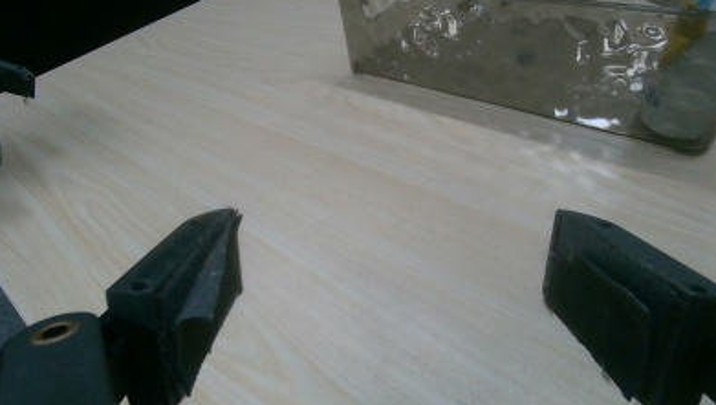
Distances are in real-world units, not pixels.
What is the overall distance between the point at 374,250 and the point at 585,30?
0.537 ft

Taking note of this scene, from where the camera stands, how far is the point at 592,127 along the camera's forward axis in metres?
0.247

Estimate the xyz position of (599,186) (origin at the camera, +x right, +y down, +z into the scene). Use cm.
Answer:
(13.3, -0.9, 22.0)

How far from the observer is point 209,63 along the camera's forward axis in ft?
1.356

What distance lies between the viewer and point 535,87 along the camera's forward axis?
252mm

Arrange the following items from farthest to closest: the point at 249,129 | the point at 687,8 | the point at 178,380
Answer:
1. the point at 249,129
2. the point at 687,8
3. the point at 178,380

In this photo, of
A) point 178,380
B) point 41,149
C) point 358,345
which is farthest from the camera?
point 41,149

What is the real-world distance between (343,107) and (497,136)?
120 millimetres

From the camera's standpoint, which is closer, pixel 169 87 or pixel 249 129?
pixel 249 129

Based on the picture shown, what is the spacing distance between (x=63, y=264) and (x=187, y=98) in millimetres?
187

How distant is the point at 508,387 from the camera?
0.155 meters

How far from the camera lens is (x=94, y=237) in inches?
9.86

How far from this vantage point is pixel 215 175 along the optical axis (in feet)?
0.909

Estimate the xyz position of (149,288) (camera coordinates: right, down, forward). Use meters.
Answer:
(-0.034, 0.014, 0.064)

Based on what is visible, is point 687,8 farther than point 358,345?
Yes

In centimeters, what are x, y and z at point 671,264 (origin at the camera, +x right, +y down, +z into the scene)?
(5.5, 1.1, 7.0)

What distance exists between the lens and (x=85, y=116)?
372mm

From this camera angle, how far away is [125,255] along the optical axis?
0.771 feet

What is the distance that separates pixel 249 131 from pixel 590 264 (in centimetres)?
27.3

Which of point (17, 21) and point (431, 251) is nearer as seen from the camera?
point (431, 251)

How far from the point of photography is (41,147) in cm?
34.2

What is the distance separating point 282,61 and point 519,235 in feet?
0.943

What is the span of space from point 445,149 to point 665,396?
0.670 ft
